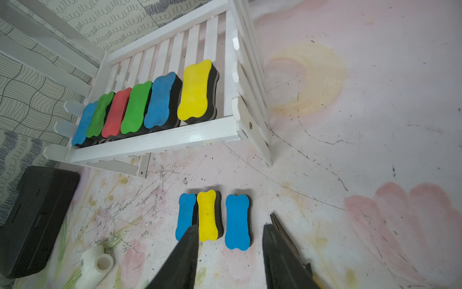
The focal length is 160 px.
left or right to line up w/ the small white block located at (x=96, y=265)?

left

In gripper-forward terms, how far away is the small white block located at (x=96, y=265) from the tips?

0.108 m

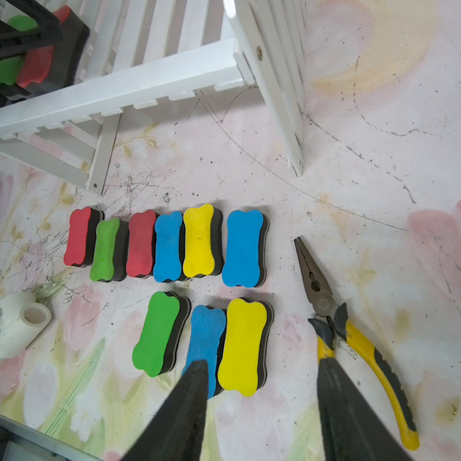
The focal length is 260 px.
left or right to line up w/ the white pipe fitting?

left

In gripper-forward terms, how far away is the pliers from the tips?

0.074 m

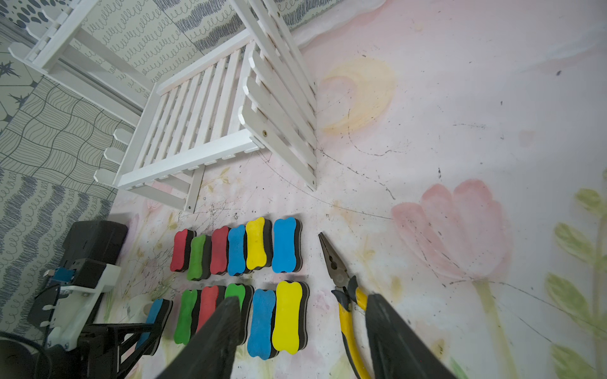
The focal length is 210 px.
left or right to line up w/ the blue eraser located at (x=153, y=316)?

left

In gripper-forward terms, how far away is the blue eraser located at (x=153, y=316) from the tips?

0.150 m

